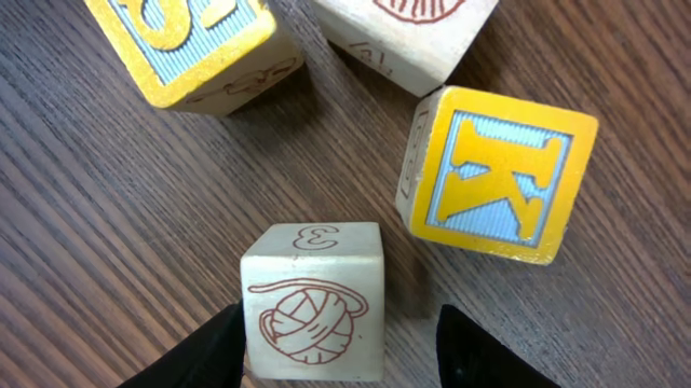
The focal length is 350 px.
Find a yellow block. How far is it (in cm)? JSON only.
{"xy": [190, 43], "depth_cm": 6.5}
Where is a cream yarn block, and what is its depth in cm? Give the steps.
Pixel: (313, 313)
Endpoints: (242, 302), (383, 302)
Size in pixels = 383 - 242 = 141 px
True size ≈ 3.1 cm
Depth = focal length * true size / size in pixels = 350 * 3.1 / 141 = 7.7 cm
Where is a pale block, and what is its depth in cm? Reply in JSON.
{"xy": [405, 31], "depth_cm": 6.3}
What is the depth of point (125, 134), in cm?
10.0
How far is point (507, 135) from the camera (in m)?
0.065
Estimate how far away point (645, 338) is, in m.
0.101
